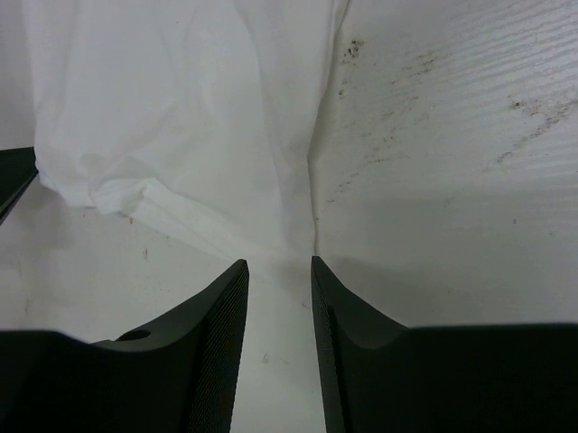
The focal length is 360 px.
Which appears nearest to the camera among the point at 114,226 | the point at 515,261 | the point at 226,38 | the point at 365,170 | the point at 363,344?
the point at 363,344

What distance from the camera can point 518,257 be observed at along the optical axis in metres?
0.130

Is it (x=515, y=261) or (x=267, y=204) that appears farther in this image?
(x=267, y=204)

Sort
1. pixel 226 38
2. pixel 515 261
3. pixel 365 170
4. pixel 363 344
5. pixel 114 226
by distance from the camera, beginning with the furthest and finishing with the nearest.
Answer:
1. pixel 114 226
2. pixel 226 38
3. pixel 365 170
4. pixel 515 261
5. pixel 363 344

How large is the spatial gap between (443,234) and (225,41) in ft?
0.484

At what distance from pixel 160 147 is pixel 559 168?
0.694 ft

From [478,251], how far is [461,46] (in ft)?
0.253

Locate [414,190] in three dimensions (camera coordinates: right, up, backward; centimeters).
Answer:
(5.2, 1.2, -14.7)

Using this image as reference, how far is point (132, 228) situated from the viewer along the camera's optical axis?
0.870ft

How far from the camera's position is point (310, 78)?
16.5 cm

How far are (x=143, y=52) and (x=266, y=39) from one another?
0.100 m

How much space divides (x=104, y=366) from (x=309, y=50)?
0.156m

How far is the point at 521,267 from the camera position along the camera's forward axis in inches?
5.13

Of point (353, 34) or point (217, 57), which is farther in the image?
point (217, 57)

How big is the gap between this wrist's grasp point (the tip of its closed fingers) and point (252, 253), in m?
0.056

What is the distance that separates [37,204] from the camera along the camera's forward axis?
354 millimetres

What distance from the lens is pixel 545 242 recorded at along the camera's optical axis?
12.5 centimetres

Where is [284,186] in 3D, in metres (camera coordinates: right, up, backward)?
(-0.003, 0.017, -0.183)

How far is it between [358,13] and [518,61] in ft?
0.215

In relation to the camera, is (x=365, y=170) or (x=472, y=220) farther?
(x=365, y=170)

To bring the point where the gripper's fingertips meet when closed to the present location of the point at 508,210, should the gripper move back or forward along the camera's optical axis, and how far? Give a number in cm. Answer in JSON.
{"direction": "back", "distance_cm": 2.0}

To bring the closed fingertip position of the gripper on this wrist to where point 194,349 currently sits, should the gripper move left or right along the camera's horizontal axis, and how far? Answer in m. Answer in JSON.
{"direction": "left", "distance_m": 0.017}

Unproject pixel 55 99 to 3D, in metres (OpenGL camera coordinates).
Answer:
(-0.200, 0.102, -0.298)

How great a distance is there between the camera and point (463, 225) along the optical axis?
0.139m

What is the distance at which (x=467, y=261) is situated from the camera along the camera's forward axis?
140 mm

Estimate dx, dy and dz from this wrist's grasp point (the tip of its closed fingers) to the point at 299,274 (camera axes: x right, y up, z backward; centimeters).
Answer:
(1.0, -1.0, -3.8)

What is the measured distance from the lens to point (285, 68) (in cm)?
17.1
